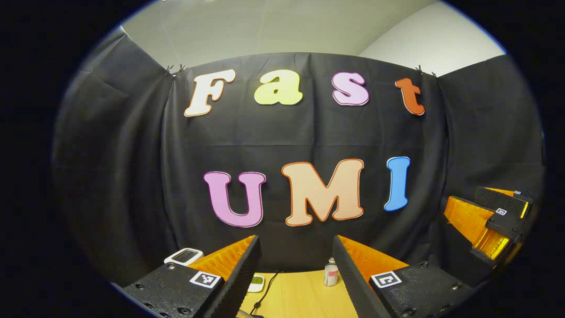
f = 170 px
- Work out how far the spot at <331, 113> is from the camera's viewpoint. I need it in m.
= 0.671
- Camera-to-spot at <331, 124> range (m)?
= 0.672
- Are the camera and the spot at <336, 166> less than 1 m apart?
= Yep.
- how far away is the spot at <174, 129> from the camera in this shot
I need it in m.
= 0.741
